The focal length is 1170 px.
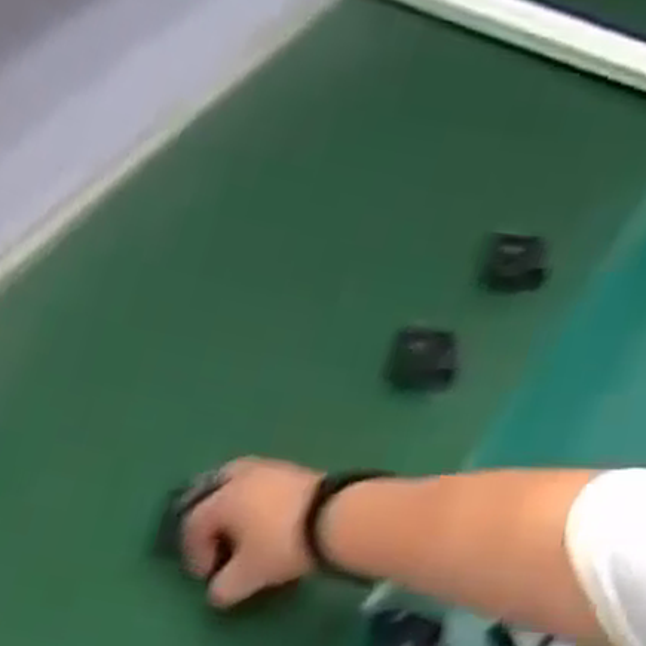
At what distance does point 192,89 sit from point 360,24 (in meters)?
0.178

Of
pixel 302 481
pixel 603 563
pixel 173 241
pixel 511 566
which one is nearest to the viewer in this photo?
pixel 603 563

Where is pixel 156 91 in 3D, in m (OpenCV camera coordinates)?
(-0.157, -0.219, 1.158)

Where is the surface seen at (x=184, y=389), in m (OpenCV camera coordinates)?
(-0.137, 0.067, 1.175)

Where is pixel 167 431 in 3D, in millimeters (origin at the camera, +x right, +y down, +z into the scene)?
(-157, 110, 1191)

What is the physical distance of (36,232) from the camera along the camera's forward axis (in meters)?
1.054

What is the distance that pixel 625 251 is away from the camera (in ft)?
3.372

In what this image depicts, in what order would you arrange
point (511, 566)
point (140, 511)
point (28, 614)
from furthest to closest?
point (140, 511) → point (28, 614) → point (511, 566)

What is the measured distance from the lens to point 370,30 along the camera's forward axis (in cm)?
115.1

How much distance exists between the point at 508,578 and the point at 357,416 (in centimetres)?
66.5

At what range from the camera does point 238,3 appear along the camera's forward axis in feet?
3.788

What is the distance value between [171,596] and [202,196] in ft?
1.319

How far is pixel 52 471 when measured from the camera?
1.177 m

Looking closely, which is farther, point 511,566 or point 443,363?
point 443,363

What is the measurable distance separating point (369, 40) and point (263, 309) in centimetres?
27.3

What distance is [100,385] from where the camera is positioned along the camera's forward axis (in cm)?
115.1

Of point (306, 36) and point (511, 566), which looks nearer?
point (511, 566)

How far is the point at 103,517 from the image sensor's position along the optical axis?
1.205 metres

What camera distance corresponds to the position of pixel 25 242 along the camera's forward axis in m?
1.054

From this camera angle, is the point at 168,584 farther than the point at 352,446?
No

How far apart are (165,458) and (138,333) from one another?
0.469 ft

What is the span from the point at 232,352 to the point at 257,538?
1.580ft

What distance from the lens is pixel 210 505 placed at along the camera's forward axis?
73.2 cm
